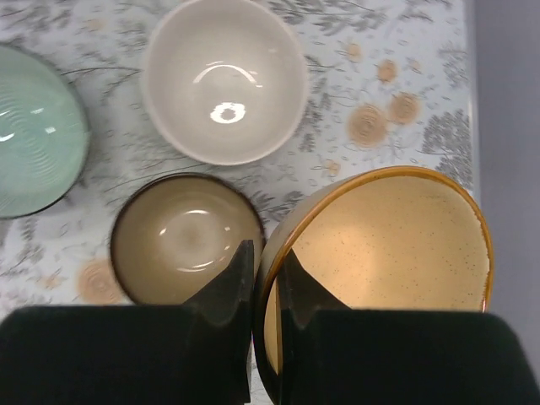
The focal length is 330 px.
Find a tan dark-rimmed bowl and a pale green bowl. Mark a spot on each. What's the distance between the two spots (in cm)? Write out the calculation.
Tan dark-rimmed bowl: pixel (179, 231), depth ≈ 28.5 cm
Pale green bowl: pixel (44, 124), depth ≈ 25.4 cm
Offset in the image plane ≈ 12.9 cm
Depth offset = 28.5 − 25.4 = 3.1 cm
Straight-line distance = √(offset in the image plane² + depth offset²) = √(12.9² + 3.1²) = 13.3 cm
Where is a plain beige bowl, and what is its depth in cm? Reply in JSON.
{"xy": [225, 84], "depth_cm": 28.4}
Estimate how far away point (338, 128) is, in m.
0.31
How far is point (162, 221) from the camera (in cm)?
27.3
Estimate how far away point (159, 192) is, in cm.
24.1
